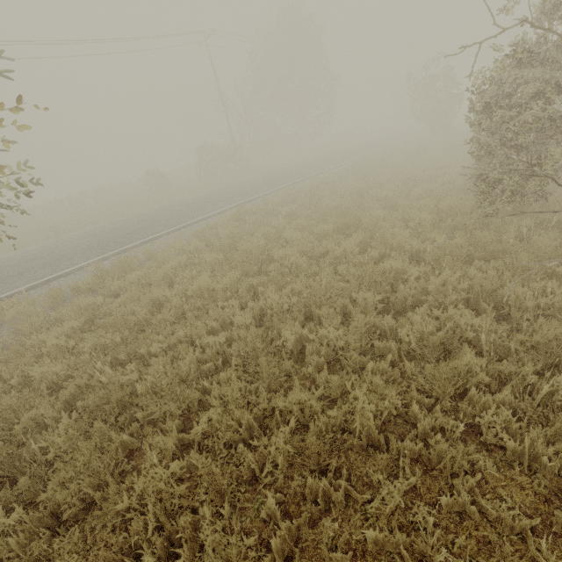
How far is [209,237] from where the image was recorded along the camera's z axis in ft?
33.1

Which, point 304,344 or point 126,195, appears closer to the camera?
point 304,344

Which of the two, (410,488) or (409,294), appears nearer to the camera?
(410,488)

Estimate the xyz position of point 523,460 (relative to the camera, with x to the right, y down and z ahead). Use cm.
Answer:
(241, 178, 279)

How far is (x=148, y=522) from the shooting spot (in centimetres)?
251

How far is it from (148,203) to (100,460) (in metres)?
21.5

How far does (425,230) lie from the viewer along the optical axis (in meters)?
7.01

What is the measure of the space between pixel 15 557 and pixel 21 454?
1.10 meters

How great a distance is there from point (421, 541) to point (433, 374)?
182cm

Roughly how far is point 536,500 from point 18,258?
707 inches

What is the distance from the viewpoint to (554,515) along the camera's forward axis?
7.97 feet

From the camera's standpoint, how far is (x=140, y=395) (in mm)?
4234

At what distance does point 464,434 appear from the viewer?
3139 millimetres

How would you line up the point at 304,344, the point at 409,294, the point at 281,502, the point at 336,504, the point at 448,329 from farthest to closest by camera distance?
the point at 409,294, the point at 304,344, the point at 448,329, the point at 281,502, the point at 336,504

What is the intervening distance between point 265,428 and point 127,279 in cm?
605

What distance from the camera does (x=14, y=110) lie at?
3730 millimetres

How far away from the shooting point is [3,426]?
3.99 m

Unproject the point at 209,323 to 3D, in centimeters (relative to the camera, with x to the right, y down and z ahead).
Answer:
(-139, 83, 547)

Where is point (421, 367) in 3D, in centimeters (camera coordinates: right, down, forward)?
(201, 124, 404)

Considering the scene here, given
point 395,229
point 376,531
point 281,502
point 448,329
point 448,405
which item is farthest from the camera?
point 395,229

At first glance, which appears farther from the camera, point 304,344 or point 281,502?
point 304,344

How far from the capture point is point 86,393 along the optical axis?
4648 millimetres
